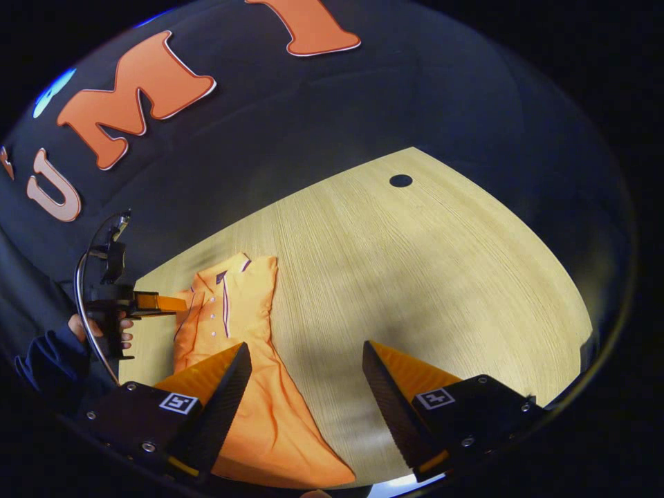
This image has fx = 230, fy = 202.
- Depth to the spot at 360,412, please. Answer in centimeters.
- 20.7 centimetres
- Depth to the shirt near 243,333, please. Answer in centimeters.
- 32.6 centimetres
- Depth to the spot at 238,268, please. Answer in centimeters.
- 44.2 centimetres
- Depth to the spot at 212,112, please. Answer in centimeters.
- 30.6 centimetres
